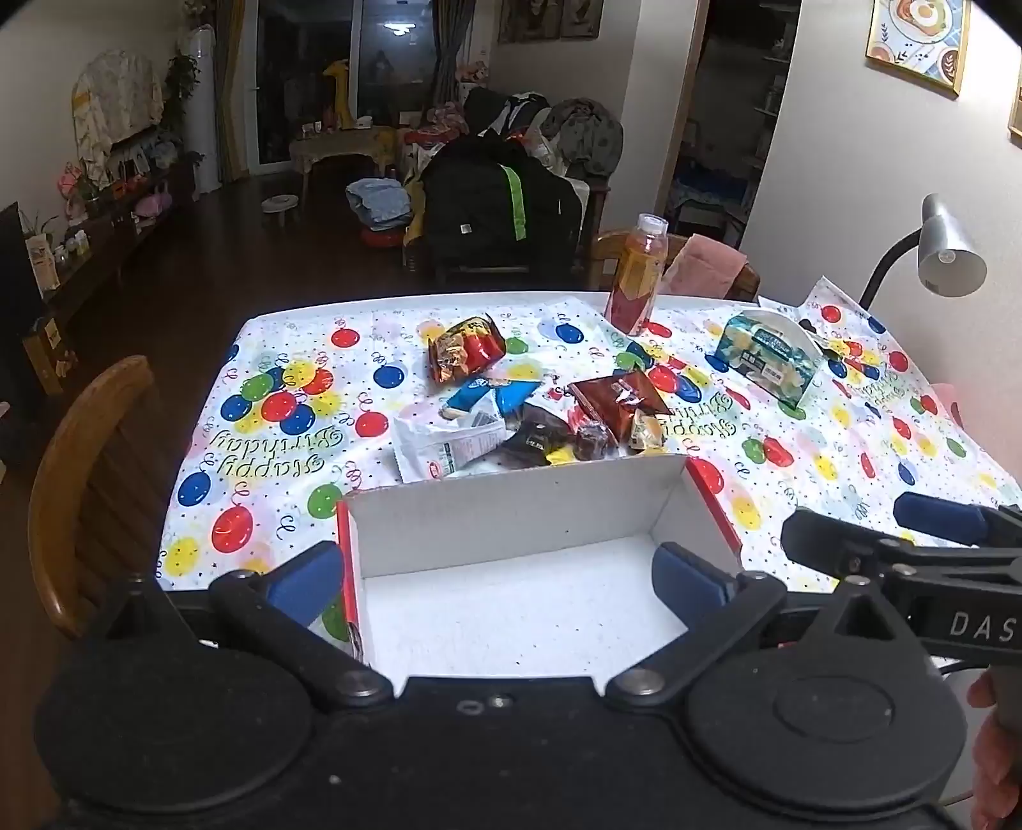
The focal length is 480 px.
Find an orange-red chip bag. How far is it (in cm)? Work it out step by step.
Position in the image: (465, 348)
Endpoints: (430, 366), (500, 333)
Size in pixels = √((500 − 430)² + (366 − 333)²) = 77 px
True size ≈ 9.2 cm
Distance = focal length × true size ÷ size in pixels = 480 × 9.2 ÷ 77 = 57.4 cm
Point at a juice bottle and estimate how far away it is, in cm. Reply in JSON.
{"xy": [635, 277], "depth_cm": 64.6}
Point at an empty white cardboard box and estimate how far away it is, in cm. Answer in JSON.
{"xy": [511, 504], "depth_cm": 36.4}
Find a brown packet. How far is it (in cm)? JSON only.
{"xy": [616, 396], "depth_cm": 52.0}
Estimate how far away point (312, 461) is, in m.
0.464
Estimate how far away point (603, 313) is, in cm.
74.9
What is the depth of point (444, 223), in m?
1.887
